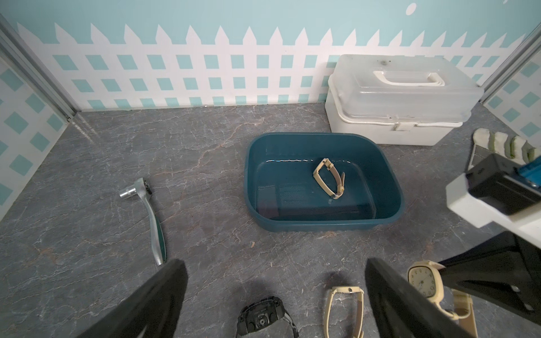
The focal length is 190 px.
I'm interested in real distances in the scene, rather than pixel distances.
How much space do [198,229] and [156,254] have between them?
6.2cm

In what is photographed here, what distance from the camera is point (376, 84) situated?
349 mm

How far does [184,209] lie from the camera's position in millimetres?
324

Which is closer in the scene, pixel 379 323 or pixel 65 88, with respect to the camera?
pixel 379 323

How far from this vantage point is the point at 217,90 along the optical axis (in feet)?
1.634

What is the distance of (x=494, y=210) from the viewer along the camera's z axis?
144 mm

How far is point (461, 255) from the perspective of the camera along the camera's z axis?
0.675 ft

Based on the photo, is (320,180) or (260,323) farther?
(320,180)

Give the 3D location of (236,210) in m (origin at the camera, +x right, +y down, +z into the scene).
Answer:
(-0.064, 0.077, 0.330)

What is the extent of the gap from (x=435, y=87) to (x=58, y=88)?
79.3 centimetres

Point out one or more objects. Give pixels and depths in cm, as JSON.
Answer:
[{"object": "black watch", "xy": [261, 316], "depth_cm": 20.9}, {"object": "beige square-faced watch", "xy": [421, 278], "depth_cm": 20.7}, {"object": "dark teal storage box", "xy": [293, 227], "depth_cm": 26.7}, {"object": "ratchet wrench", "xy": [155, 230], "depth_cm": 28.4}]

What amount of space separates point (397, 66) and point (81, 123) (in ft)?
2.298

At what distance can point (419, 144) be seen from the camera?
44.4cm

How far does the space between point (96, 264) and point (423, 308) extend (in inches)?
14.87

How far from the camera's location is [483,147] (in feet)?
1.487

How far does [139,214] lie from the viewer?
12.41 inches

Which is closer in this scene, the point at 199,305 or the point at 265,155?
the point at 199,305

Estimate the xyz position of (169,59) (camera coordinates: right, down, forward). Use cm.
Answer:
(-23.5, -22.1, 42.8)
